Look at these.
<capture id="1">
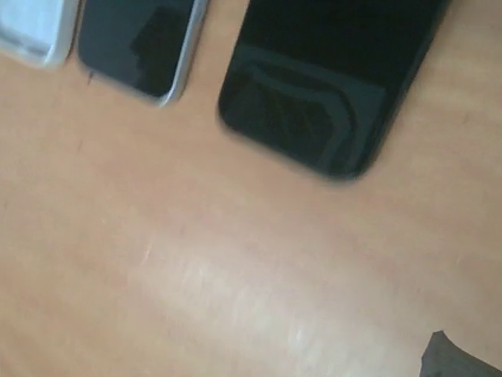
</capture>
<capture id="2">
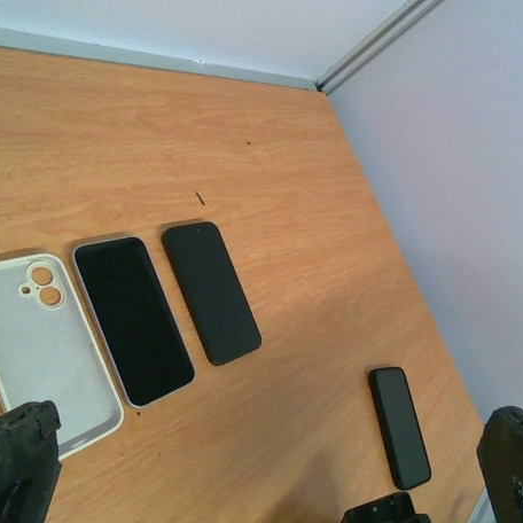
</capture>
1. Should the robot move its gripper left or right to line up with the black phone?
Left
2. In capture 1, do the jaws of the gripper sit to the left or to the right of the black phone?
Left
